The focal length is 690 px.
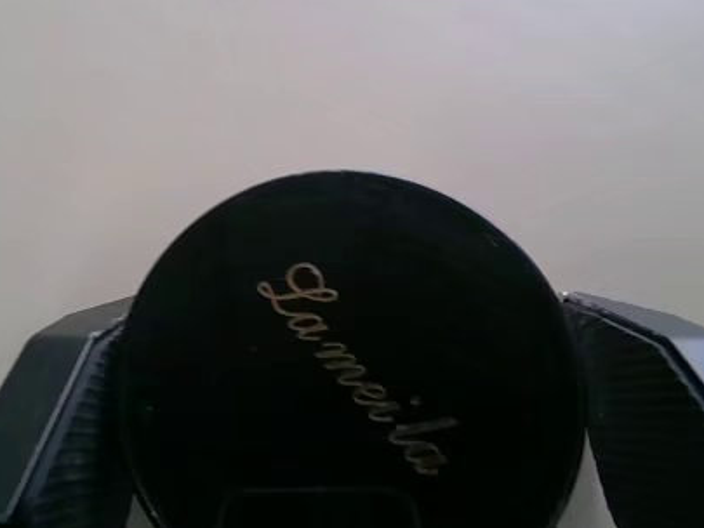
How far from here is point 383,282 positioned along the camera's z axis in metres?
0.079

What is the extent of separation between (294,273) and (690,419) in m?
0.042

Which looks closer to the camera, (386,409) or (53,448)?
(53,448)

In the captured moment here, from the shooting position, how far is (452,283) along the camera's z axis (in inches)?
3.15

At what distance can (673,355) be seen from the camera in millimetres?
72

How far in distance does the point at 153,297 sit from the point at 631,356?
5.4 cm

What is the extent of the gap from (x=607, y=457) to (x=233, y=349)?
0.157 ft

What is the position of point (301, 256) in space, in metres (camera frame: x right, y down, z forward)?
(-0.006, -0.001, 0.079)

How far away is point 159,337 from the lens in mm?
75

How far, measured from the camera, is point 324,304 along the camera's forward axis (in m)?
0.079

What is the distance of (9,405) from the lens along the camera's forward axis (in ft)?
0.203

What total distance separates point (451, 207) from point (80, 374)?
44 millimetres

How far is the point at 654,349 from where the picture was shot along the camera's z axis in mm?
74

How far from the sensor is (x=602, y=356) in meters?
0.087

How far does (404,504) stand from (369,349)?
17 millimetres

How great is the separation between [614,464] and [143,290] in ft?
0.194

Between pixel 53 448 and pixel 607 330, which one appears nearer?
pixel 53 448

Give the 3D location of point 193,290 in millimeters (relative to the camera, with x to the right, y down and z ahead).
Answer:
(-18, 3, 77)

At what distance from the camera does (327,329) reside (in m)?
0.079

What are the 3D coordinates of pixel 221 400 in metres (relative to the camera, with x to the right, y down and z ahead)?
(-0.015, 0.015, 0.076)
